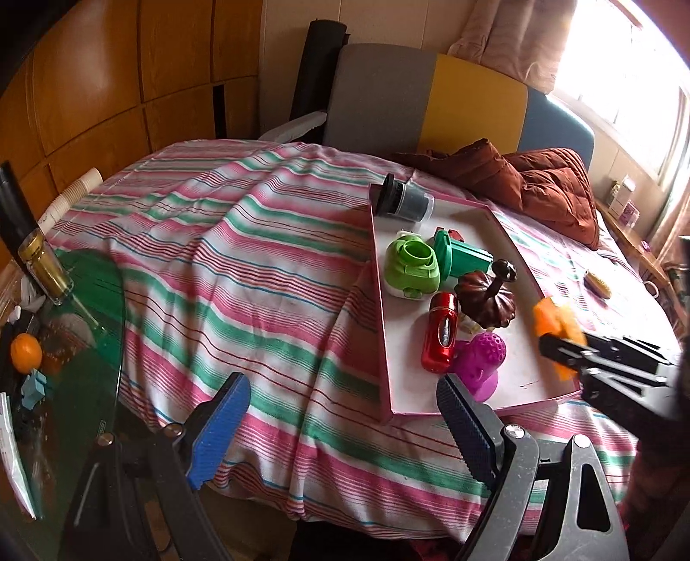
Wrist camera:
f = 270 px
**Question:** I'd like to know how much farther the spot at pixel 291,118 is than the spot at pixel 366,479 from where the camera is. Roughly is fine.
**Answer:** around 33 inches

**Question:** I'd like to know how much farther the spot at pixel 284,136 is than the spot at pixel 360,247 from where the camera is. Roughly is fine.
**Answer:** around 14 inches

**Question:** I'd like to know how much farther the spot at pixel 320,133 is than the spot at pixel 446,298 from where the camera is. Roughly is fine.
**Answer:** around 28 inches

**Question:** Calculate the distance from the spot at pixel 291,118 to the spot at pixel 434,112. Roughly is fine.
**Answer:** around 25 inches

**Question:** From where this photo was taken, how far away is the spot at pixel 434,112? Roughly is fine.
**Answer:** around 30 inches

**Question:** Find the distance between the spot at pixel 360,247 and the spot at pixel 446,298. Roughly is fine.
**Answer:** around 5 inches

